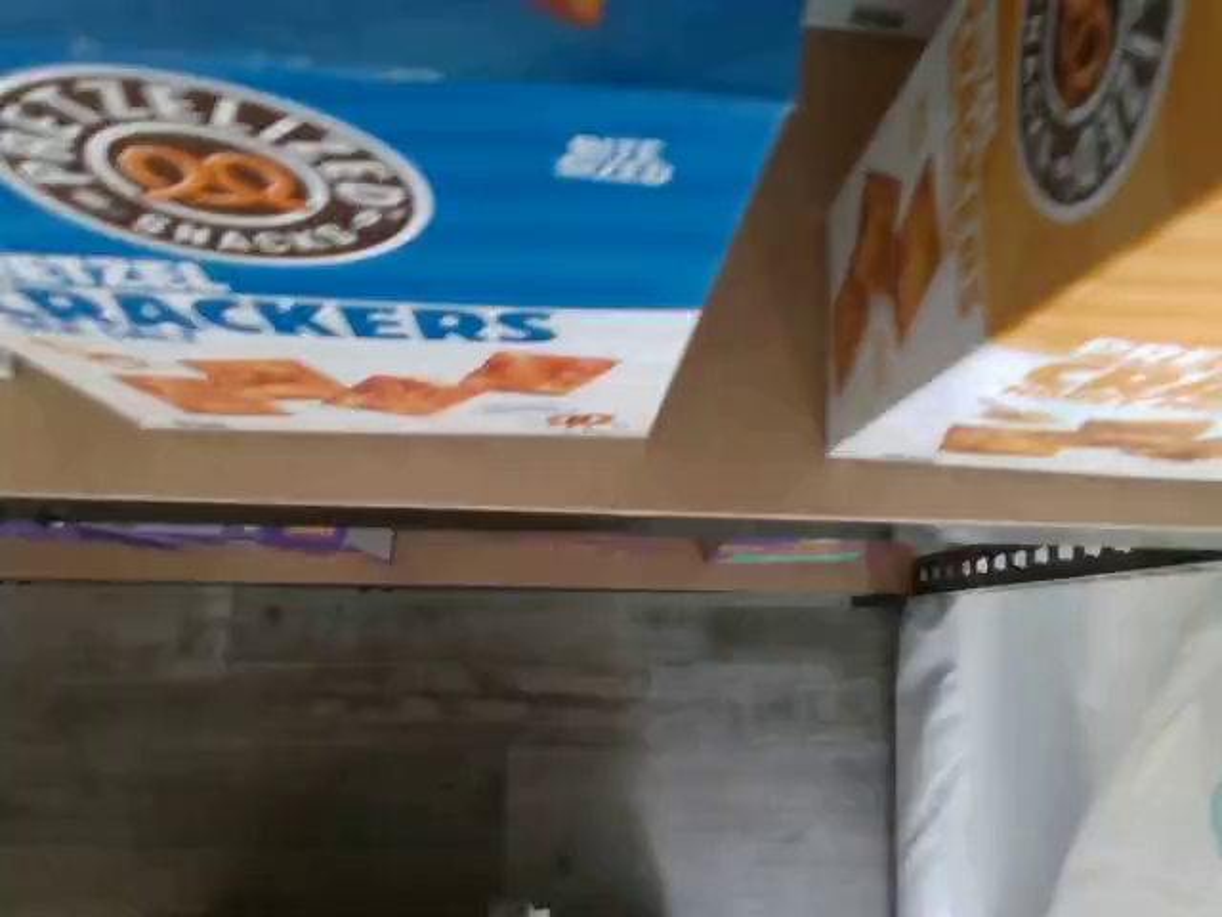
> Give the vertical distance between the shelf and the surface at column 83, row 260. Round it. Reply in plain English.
Relative to the shelf, the height of the surface at column 83, row 260 is 14 cm.
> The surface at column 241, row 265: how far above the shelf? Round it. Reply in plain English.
The surface at column 241, row 265 is 15 cm above the shelf.
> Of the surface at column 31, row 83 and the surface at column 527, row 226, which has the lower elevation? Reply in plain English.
The one that's lower is the surface at column 527, row 226.
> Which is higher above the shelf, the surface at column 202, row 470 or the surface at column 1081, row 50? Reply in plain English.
Of the surface at column 202, row 470 and the surface at column 1081, row 50, the surface at column 1081, row 50 is higher.
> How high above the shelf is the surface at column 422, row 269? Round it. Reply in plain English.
Measured up from the shelf, the surface at column 422, row 269 is at 15 cm.
